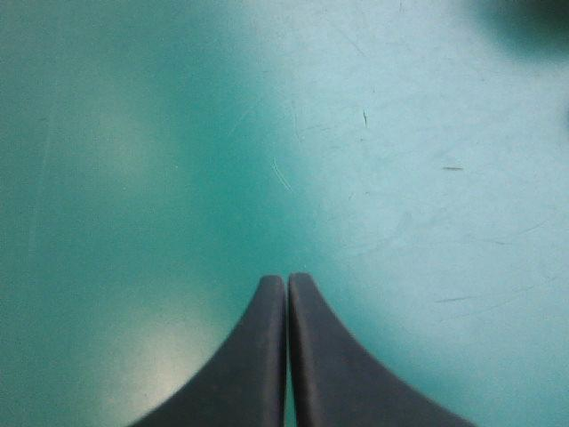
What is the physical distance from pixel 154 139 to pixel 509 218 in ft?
0.644

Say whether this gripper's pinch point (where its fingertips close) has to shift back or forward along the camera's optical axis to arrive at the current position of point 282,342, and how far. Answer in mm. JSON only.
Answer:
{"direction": "back", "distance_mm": 29}

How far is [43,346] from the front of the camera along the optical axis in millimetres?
237

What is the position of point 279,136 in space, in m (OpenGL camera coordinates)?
(-0.001, 0.031, -0.247)

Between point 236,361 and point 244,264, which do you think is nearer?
point 236,361

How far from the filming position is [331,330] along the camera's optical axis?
8.7 centimetres

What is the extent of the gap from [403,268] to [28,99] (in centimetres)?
24.9

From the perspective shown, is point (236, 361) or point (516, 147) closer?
point (236, 361)

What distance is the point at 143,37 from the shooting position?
0.279 meters

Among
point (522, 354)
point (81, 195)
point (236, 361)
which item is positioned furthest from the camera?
point (81, 195)

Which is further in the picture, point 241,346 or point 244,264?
point 244,264

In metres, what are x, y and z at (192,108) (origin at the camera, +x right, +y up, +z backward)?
(-0.053, 0.050, -0.261)

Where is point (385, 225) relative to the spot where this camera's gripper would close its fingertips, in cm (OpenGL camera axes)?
(5.2, 1.4, -10.5)

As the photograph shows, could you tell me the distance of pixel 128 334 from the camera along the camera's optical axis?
9.12 inches

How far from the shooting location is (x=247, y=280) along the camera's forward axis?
0.229 metres

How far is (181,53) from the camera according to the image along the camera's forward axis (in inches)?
10.70

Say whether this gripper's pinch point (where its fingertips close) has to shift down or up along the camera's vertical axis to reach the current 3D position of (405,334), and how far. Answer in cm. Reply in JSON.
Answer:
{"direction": "down", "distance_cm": 3.6}

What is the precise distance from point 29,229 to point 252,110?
0.146 m

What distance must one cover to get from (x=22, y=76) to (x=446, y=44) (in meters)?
0.261

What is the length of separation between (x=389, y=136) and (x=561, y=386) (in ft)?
0.457

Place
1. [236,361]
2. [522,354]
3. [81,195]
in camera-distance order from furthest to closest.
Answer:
1. [81,195]
2. [522,354]
3. [236,361]

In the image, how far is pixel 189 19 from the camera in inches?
10.90

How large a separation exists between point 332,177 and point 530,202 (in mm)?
97

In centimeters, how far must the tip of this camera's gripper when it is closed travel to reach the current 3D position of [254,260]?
11.2

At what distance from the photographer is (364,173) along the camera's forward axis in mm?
234

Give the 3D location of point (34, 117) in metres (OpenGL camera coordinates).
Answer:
(-0.154, 0.046, -0.277)

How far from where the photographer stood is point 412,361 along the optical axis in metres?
0.207
